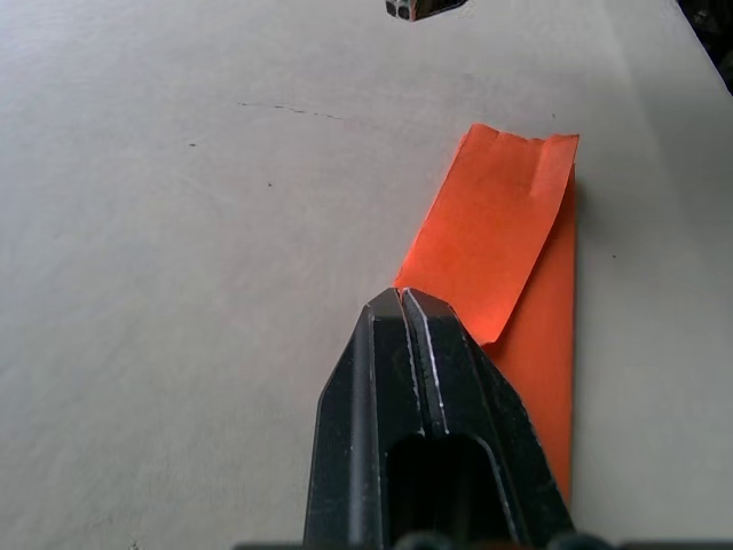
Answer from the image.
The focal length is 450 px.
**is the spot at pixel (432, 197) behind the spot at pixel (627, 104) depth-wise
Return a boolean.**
false

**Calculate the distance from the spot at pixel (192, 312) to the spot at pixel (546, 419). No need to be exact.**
Estimated: 8 cm.

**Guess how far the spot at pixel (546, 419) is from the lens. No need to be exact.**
9 cm, roughly.

